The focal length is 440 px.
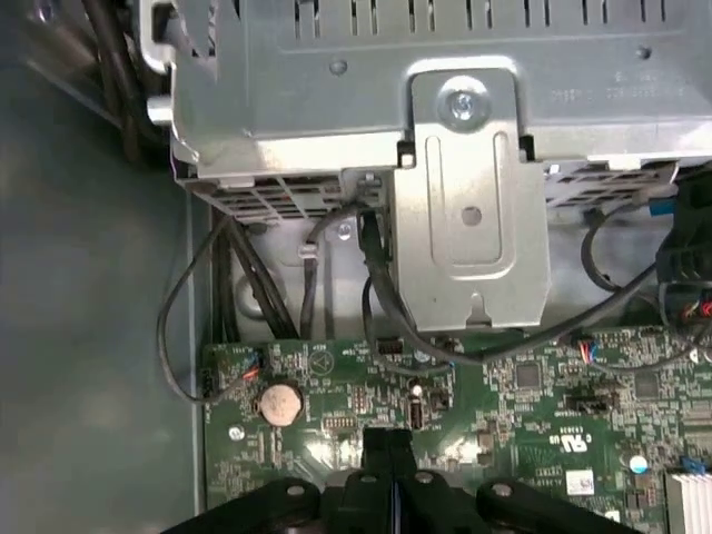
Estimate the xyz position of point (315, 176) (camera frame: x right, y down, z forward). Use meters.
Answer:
(-0.013, -0.033, 0.154)

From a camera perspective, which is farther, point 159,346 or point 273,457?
point 273,457

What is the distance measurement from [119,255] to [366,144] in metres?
0.095

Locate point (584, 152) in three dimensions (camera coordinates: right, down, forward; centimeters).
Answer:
(7.6, -3.9, 14.4)

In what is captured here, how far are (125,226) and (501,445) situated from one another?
195mm

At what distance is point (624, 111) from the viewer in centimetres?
14.2

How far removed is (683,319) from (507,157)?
0.478 feet

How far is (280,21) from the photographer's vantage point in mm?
145

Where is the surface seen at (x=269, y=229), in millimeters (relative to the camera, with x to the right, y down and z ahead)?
(-46, -23, 242)

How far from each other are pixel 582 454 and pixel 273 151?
20.2cm

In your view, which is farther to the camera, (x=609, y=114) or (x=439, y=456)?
(x=439, y=456)

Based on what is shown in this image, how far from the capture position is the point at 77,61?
0.422 ft

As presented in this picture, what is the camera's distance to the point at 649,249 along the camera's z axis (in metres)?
0.233

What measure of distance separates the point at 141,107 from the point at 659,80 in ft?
0.542

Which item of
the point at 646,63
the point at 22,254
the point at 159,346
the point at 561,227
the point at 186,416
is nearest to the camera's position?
the point at 22,254

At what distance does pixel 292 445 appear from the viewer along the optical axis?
218mm

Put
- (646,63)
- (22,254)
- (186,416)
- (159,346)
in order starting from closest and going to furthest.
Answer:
(22,254) → (646,63) → (159,346) → (186,416)

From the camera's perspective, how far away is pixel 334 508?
0.103 meters

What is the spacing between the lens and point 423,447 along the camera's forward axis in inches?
8.54

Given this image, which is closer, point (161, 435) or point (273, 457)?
point (161, 435)

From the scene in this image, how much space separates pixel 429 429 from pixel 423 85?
0.158 meters

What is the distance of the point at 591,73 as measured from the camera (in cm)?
14.2

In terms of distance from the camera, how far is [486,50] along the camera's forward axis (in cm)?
14.2
